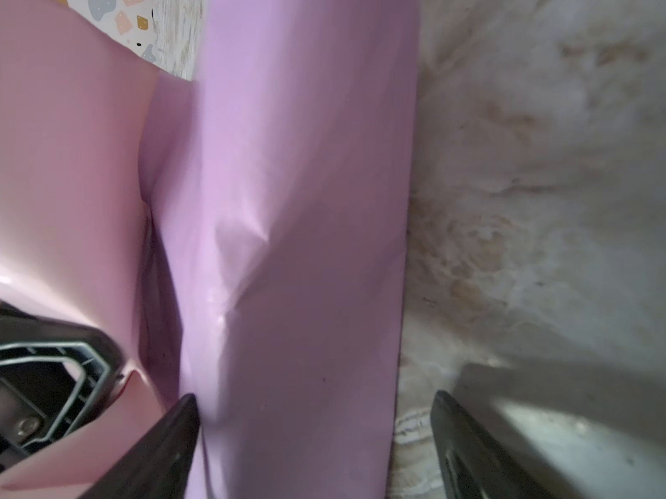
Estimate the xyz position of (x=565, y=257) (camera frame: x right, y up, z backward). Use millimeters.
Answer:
(59, -2, -75)

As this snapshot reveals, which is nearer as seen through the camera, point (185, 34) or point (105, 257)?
point (105, 257)

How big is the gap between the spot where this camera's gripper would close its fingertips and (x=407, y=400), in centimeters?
4.5

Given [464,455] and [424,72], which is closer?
[464,455]

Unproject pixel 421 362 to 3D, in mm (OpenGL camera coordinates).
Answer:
(34, -41, -112)

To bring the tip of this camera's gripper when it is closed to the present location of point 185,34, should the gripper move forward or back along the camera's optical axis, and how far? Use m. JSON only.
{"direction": "forward", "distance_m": 0.240}

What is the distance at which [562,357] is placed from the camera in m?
0.078

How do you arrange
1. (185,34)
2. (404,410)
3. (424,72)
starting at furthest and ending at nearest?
(185,34) > (404,410) > (424,72)

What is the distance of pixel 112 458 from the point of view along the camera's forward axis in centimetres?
9.8

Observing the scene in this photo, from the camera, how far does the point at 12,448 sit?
0.384 ft

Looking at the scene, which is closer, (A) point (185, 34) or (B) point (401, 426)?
(B) point (401, 426)

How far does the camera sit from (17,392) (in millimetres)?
108

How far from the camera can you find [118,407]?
0.104m

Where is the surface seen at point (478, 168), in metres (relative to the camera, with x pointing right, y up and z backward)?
(0.044, 0.023, -0.089)

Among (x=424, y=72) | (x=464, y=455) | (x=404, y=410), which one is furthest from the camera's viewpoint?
(x=404, y=410)

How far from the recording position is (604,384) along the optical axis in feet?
0.235

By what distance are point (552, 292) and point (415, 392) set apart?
0.063 m

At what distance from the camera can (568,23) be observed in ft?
0.230

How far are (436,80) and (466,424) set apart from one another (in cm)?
9.9

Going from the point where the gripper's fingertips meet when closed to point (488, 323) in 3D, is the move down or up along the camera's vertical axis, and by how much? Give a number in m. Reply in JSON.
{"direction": "up", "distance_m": 0.028}

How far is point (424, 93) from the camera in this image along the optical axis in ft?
0.326

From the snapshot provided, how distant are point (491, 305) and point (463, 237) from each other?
0.85 inches

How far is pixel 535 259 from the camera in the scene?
0.080 m

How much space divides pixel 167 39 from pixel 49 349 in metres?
0.495

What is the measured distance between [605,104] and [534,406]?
0.074 meters

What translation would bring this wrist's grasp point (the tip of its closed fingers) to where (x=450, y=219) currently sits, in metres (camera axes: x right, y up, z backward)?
(0.046, 0.059, -0.003)

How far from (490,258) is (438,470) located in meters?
0.080
